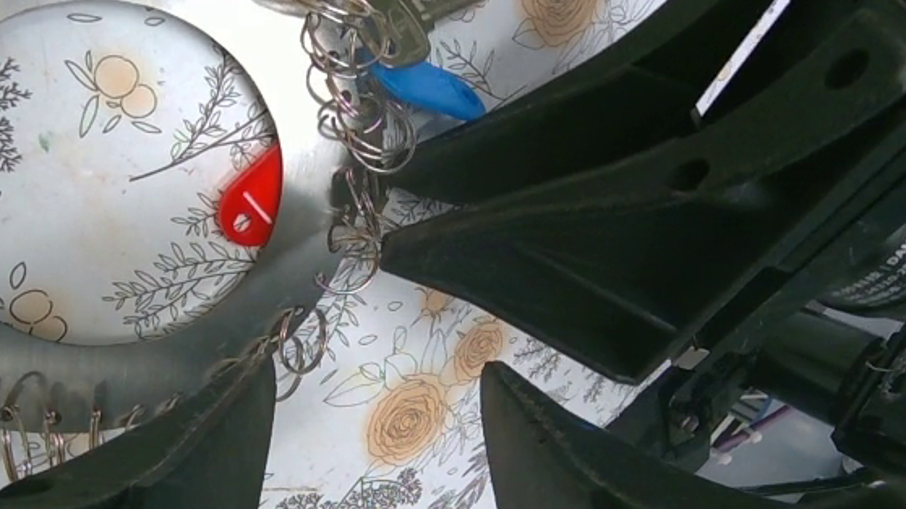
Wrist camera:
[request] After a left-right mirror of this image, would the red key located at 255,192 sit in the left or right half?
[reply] right
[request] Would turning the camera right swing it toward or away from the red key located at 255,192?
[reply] away from
